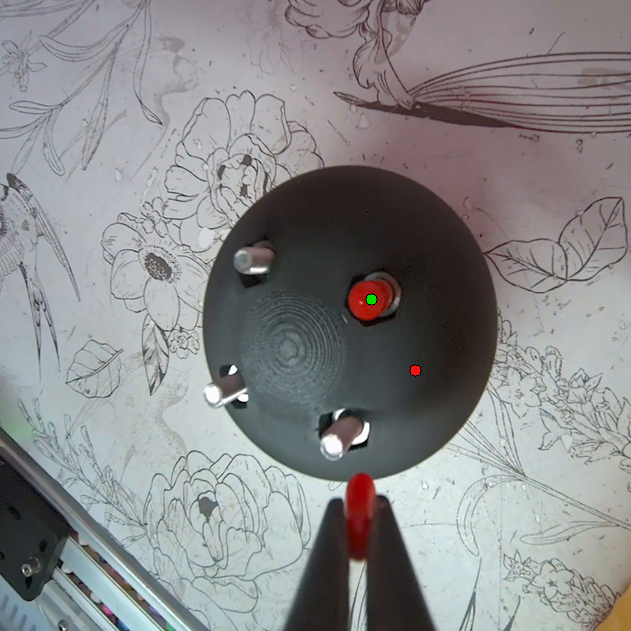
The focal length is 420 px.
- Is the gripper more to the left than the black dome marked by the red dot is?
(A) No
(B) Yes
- (B)
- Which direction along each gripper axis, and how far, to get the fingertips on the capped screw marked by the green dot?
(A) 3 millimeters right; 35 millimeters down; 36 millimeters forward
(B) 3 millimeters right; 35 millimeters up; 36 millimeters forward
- (B)
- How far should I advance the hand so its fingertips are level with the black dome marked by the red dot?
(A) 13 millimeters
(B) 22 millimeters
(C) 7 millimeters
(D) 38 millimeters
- (D)
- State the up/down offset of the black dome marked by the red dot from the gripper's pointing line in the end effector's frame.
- 11 millimeters up
